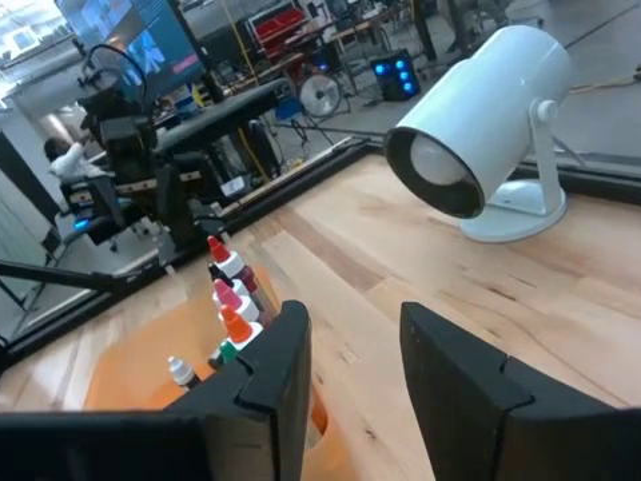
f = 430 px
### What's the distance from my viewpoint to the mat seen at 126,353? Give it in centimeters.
43.1 cm

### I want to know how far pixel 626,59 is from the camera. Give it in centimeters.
291.4 cm

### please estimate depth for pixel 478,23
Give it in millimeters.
4577 mm

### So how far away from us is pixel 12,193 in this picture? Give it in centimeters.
455.4 cm

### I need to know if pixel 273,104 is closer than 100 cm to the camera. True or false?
false

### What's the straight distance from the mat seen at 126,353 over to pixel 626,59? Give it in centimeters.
359.8 cm

